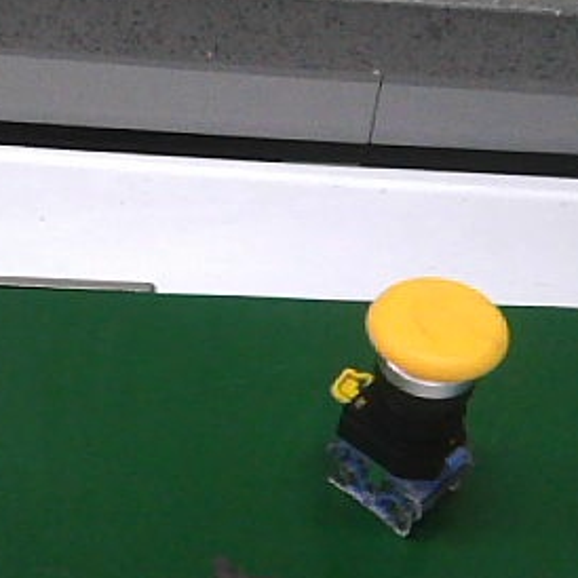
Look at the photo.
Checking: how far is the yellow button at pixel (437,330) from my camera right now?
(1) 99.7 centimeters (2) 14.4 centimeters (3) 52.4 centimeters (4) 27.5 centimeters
4
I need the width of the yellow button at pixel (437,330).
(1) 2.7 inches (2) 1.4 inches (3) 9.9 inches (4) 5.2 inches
2
